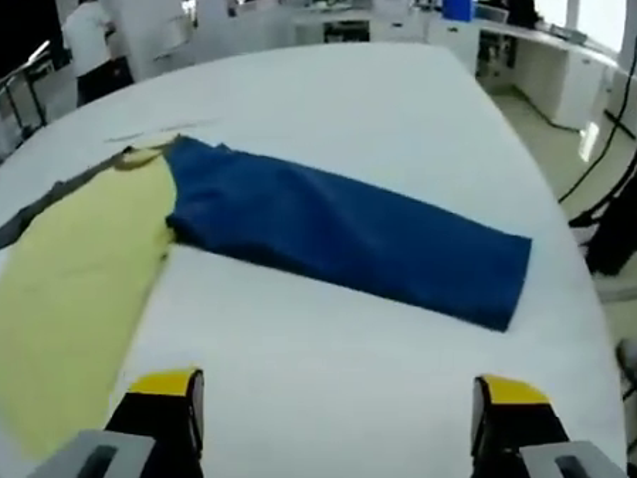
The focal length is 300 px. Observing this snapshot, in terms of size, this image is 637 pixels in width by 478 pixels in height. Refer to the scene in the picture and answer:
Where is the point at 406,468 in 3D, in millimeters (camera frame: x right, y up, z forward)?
(43, -117, 115)

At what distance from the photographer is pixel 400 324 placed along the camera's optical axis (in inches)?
6.61

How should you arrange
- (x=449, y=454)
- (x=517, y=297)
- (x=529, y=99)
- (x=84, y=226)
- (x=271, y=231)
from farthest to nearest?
(x=529, y=99) > (x=84, y=226) > (x=271, y=231) > (x=517, y=297) > (x=449, y=454)

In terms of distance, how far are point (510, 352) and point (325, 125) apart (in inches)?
12.91

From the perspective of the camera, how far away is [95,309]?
19.9cm

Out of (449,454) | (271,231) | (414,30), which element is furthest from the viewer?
(414,30)

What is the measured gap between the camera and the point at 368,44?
0.754 metres

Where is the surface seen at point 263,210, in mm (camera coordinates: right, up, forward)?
(-46, 24, 248)

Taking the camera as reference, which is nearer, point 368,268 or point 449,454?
point 449,454

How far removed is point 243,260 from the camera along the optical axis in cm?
21.8

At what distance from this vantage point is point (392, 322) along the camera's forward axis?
0.169 meters

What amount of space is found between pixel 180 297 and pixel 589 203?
6.675ft

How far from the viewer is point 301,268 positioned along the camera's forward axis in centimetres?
20.2

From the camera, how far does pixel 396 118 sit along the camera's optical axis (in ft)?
1.187

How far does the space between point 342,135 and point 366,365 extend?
27.0 cm

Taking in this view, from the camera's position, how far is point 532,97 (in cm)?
208.2

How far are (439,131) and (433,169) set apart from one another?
0.087 metres

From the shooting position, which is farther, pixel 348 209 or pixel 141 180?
pixel 141 180

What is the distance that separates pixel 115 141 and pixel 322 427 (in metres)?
0.618

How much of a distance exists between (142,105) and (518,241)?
0.833 meters

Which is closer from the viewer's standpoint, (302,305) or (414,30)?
(302,305)

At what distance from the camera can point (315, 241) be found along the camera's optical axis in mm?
217

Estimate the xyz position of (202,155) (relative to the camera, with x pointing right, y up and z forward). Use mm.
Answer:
(-141, 100, 335)
